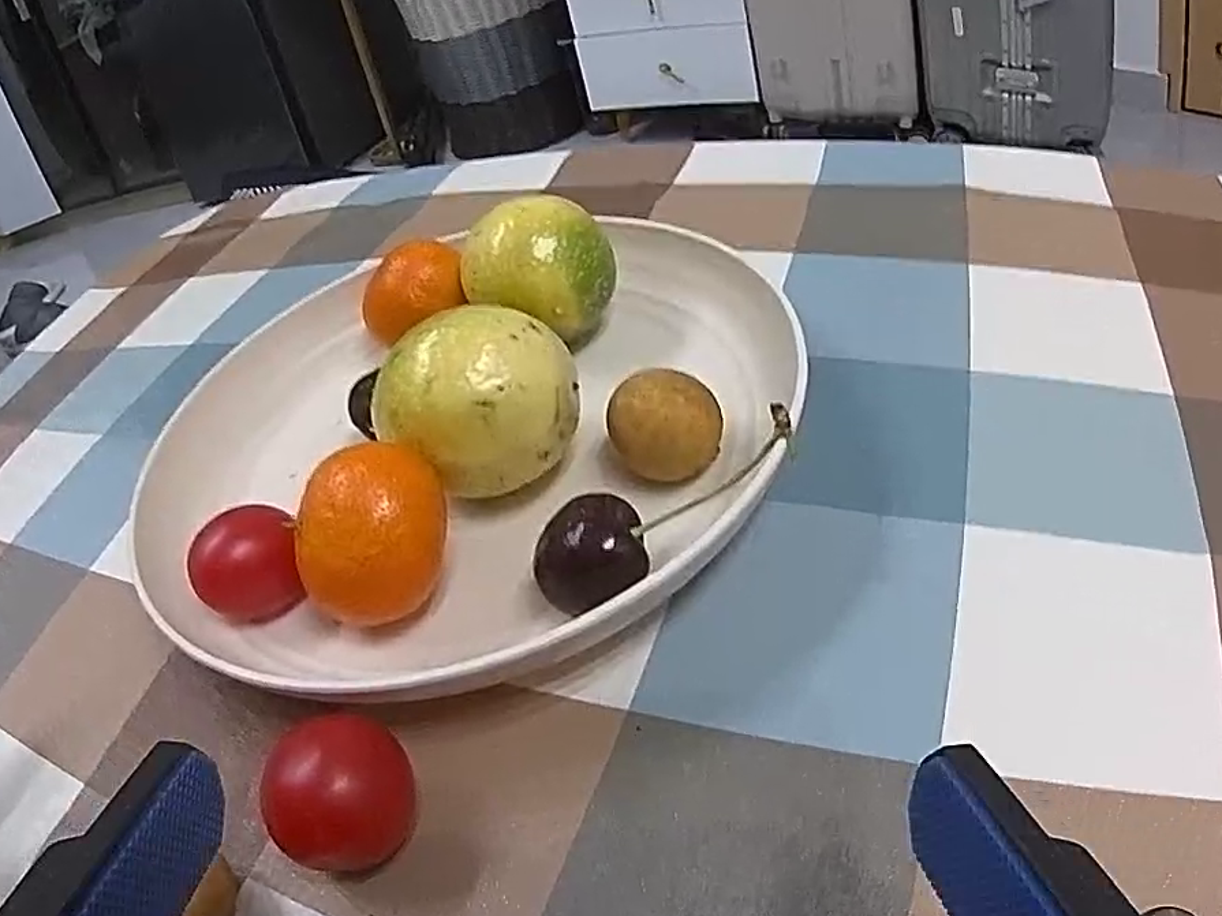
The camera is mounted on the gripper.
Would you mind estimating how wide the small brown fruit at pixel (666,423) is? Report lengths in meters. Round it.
0.03 m
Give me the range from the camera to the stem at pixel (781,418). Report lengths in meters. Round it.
0.18 m
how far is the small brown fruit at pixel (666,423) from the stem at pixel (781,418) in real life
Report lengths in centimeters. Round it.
3 cm
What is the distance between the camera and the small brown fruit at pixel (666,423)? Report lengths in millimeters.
196 mm
